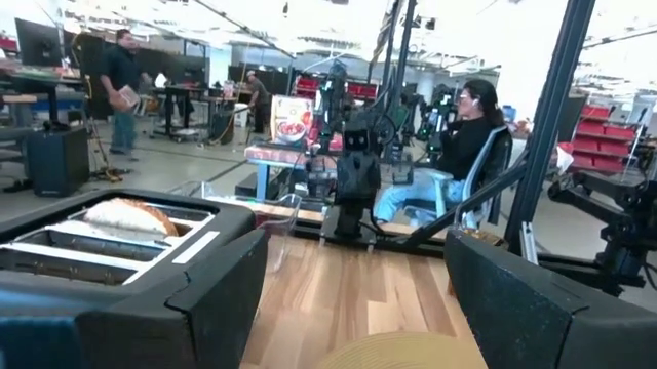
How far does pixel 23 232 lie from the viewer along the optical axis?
329mm

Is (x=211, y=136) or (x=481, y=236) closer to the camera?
(x=481, y=236)

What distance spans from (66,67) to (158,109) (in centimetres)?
157.9

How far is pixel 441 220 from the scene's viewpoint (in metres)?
0.722

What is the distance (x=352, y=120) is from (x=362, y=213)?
23.4 centimetres

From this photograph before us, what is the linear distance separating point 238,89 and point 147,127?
1787 millimetres

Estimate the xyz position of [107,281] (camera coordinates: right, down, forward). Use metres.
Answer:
(-0.193, 0.081, 0.285)

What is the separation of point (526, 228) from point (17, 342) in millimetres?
795

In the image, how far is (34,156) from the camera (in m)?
3.264

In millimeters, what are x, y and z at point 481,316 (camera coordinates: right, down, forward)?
(39, 34, 86)

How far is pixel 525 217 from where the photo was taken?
2.277 ft

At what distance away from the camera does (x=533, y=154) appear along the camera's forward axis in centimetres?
66.6

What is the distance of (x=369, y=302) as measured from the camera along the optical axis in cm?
55.5

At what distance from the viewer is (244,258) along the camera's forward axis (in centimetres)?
8.3

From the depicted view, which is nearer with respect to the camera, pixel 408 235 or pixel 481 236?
pixel 481 236

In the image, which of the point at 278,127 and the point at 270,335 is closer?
the point at 270,335

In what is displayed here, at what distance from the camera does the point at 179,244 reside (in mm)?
336

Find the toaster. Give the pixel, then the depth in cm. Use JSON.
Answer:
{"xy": [104, 246], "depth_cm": 33.5}
